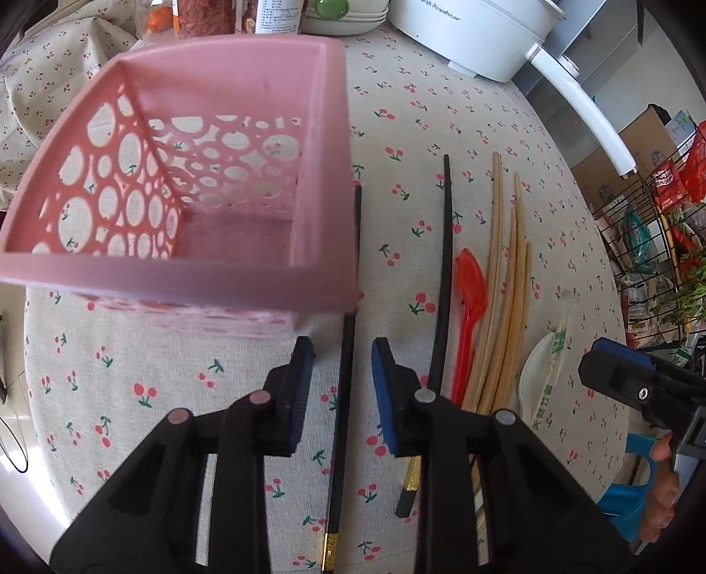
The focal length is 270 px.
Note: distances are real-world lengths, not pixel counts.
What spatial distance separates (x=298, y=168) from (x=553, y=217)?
257 mm

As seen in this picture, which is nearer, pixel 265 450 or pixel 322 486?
pixel 265 450

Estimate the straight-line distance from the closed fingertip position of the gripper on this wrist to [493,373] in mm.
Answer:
94

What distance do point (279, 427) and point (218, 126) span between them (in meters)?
0.10

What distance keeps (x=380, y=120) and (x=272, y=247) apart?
0.14 metres

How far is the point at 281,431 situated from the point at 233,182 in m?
0.10

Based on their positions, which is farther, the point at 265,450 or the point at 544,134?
the point at 544,134

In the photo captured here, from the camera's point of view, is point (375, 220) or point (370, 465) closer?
point (370, 465)

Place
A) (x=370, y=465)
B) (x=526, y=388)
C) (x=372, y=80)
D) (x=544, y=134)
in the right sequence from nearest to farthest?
(x=370, y=465)
(x=526, y=388)
(x=372, y=80)
(x=544, y=134)

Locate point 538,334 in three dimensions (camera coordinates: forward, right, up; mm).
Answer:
(161, 148, -43)

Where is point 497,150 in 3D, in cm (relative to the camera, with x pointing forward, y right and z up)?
(21.5, 15.4, 12.5)

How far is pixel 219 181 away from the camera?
10.9cm

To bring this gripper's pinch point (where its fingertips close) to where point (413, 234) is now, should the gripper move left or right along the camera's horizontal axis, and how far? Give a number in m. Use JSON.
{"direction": "right", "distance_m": 0.044}

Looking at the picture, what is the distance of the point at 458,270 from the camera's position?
0.498 feet

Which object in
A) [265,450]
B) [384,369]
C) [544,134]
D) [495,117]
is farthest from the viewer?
[544,134]

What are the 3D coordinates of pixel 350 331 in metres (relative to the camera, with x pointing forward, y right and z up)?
(0.131, 0.005, -0.026)

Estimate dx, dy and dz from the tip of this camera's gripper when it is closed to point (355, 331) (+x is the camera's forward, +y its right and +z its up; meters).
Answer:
(0.003, 0.008, 0.008)

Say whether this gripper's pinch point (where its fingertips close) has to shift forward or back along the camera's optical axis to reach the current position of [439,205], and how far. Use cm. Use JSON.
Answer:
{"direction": "forward", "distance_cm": 4.2}

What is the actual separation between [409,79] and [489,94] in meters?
0.14

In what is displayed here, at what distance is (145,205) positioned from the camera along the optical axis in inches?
3.39

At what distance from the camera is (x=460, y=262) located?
15.4cm

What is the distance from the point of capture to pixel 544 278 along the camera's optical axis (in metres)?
0.18

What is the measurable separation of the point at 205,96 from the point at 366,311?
0.393 feet

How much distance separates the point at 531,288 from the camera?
173mm

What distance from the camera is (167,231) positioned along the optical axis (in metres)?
0.11

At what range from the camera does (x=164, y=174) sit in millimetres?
97

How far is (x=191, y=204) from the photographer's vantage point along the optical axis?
12.3cm
